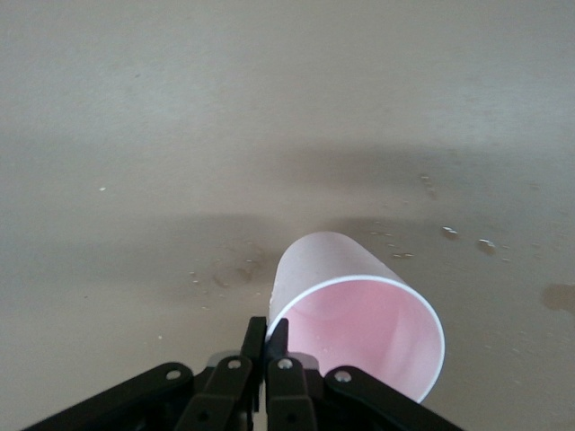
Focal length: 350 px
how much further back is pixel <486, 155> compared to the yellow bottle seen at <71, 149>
not found
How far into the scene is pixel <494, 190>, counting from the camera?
28.5 cm
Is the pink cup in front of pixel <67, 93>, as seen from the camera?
yes
